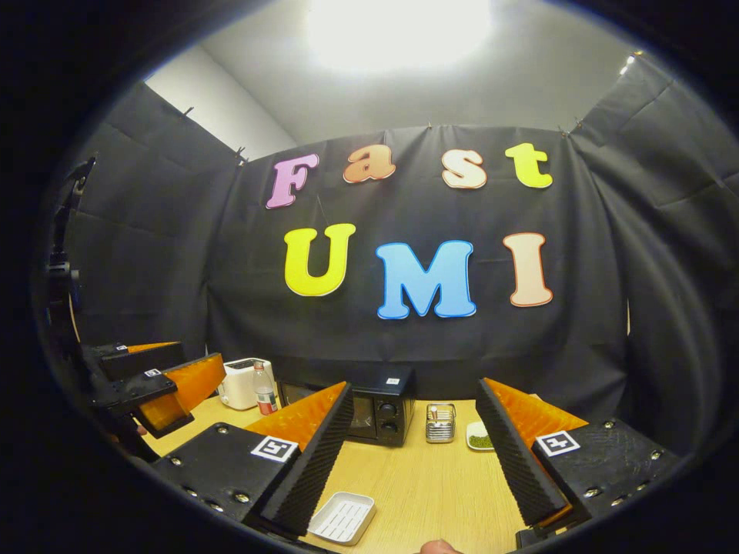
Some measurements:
Which is the far one, pixel x=353, y=280 or pixel x=337, y=101? Between pixel x=353, y=280 and pixel x=337, y=101, the more distant from the lens is pixel x=337, y=101.
Quick one: pixel x=307, y=158 or pixel x=513, y=207, which is farther out from the camera? Between pixel x=307, y=158 and pixel x=513, y=207, the one that lies farther from the camera is pixel x=307, y=158.
Which is at less depth: pixel x=380, y=351 or pixel x=387, y=454? Weighing pixel x=380, y=351 against pixel x=387, y=454 for camera distance, the nearer is pixel x=387, y=454.
Say how far pixel x=380, y=351 is from pixel x=337, y=101. Pixel x=380, y=351 and pixel x=337, y=101 are 239.6 centimeters apart.
Given 150 centimeters, is pixel x=560, y=181 nearer the camera than that? True or false? true
